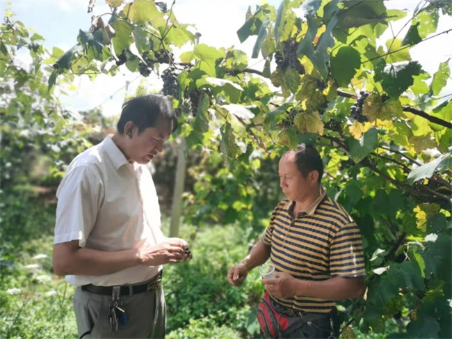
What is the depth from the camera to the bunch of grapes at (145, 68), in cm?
219.7
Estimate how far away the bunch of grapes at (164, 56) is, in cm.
219.3
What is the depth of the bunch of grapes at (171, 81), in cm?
212.3
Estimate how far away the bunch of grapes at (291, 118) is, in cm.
221.5
